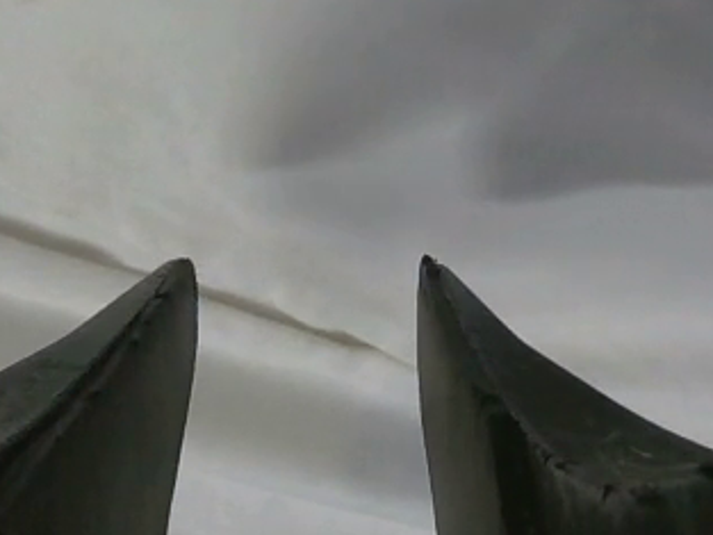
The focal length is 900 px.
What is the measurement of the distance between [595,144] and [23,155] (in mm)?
108

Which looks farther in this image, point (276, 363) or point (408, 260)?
point (276, 363)

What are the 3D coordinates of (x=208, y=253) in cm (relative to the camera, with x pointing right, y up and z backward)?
(-3.1, 0.3, -18.7)

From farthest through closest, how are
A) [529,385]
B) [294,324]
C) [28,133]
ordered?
[294,324] > [28,133] > [529,385]

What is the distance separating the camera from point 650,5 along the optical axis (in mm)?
134

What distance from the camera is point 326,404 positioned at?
224mm

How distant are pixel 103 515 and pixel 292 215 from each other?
91 mm

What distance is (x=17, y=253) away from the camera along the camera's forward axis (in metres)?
0.193

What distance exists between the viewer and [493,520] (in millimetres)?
79

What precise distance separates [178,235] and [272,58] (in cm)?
5.0

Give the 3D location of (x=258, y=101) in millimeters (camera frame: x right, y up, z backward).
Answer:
(-17, 30, -157)

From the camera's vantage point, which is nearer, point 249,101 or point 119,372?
point 119,372

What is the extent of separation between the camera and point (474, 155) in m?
0.160

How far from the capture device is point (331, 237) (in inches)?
7.12

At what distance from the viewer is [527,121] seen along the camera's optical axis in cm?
15.3

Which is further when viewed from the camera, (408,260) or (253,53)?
(408,260)

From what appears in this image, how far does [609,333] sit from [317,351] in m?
0.064

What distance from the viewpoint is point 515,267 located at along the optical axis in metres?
0.181

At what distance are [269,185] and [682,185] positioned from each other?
0.247ft

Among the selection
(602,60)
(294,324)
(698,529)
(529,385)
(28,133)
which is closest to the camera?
(698,529)

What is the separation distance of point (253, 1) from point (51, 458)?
0.088 meters

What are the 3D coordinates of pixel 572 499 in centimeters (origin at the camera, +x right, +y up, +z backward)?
(1.3, -1.4, -5.5)

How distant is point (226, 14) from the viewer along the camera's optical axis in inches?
5.70
